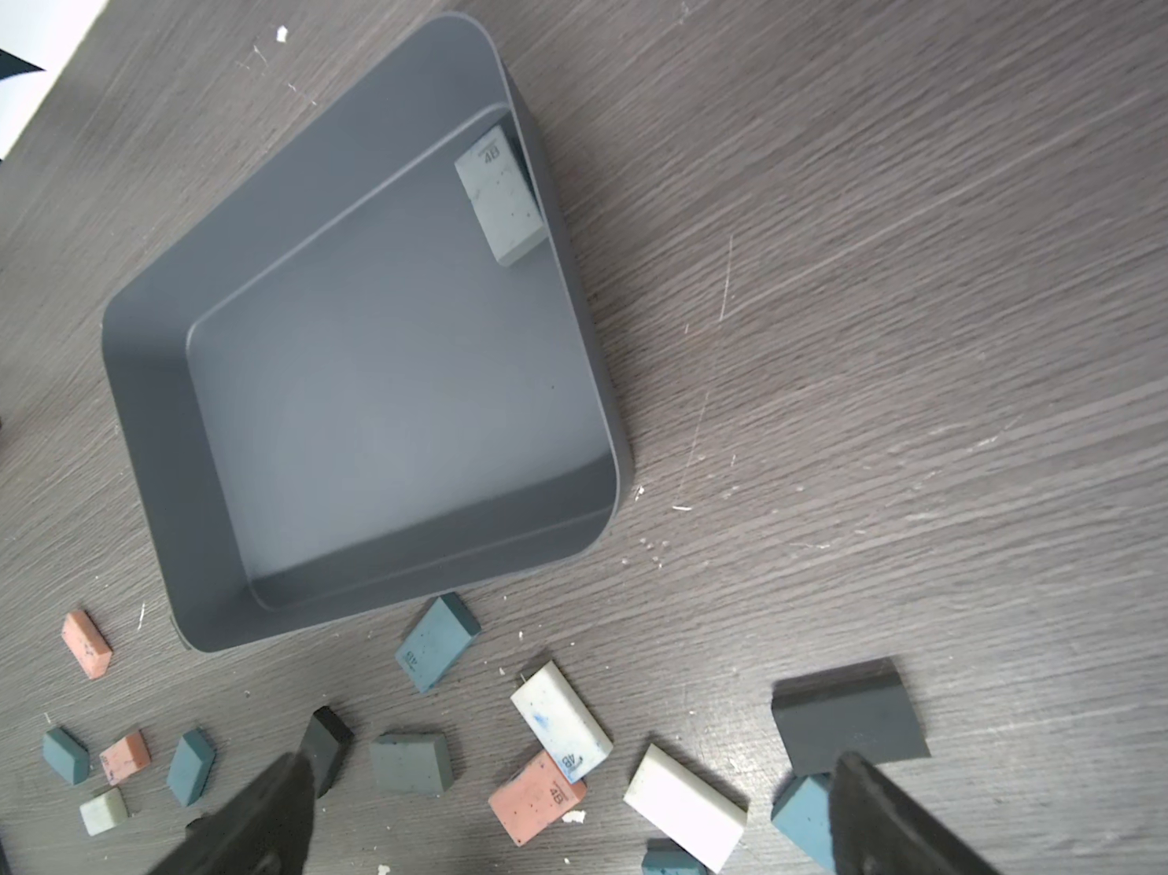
The breadth of the pale eraser at (x=672, y=797) is about 0.027 m.
Between the dark grey eraser at (x=845, y=709) and the pale eraser at (x=672, y=797), the one more in the foreground is the dark grey eraser.
